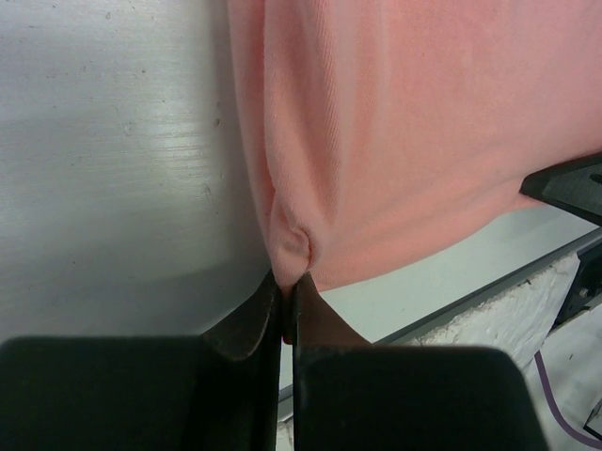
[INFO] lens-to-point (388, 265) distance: 175 millimeters
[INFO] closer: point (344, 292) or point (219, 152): point (219, 152)
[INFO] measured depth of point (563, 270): 327 millimeters
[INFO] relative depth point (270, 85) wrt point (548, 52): -54 millimeters
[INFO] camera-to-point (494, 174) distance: 181 millimeters
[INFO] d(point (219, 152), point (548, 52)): 149 millimeters
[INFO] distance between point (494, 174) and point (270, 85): 130 millimeters
